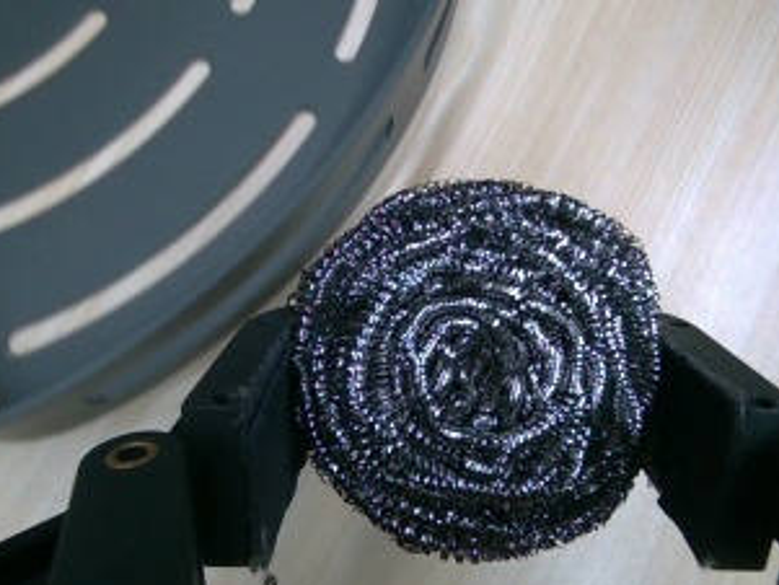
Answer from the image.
A gripper closing on the round steel-wool scourer @ (477, 304) needs an opening of about 5.3 centimeters.
The camera sees the round steel-wool scourer @ (477, 304) at a depth of 8.1 centimeters.
